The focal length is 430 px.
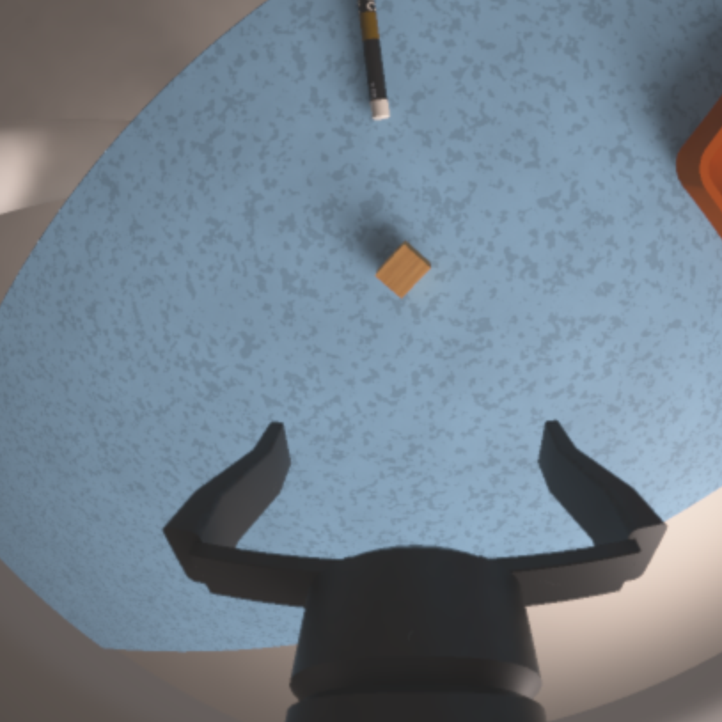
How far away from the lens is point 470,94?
0.644 feet

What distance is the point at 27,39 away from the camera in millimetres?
919

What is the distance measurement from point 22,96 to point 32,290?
150.2 cm

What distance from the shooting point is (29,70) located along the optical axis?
973 mm

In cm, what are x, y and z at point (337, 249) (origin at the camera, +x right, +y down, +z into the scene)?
(-1.4, -6.6, 24.8)

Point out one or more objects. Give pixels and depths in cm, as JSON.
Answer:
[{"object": "block", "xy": [403, 268], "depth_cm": 23.4}, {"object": "pen", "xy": [369, 36], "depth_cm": 18.1}]

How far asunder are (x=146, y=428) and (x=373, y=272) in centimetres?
24.3

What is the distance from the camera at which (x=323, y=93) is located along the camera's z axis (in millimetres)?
207

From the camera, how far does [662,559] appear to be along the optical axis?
5.184 feet

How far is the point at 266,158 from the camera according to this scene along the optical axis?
0.751ft

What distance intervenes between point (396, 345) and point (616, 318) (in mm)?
146

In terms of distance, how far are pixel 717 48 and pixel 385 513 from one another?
0.425m

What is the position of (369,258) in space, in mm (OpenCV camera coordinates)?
(5, -61, 248)

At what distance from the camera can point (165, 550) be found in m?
0.429

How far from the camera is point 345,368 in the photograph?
28.4cm

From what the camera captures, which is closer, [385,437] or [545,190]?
[545,190]
